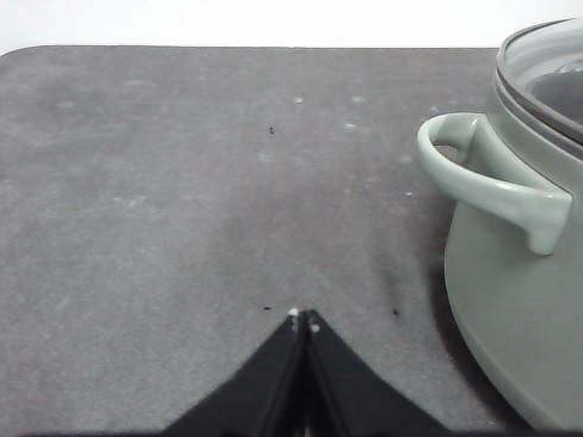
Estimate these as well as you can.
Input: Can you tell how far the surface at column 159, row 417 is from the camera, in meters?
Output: 0.250 m.
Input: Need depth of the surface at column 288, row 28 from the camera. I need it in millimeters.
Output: 746 mm.
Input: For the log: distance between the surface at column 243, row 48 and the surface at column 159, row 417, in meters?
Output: 0.594 m.
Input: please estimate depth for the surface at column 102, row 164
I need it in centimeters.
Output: 45.7 cm.
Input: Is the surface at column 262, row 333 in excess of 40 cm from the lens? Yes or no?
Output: No.
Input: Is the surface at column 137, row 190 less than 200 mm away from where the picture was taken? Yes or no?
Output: No.
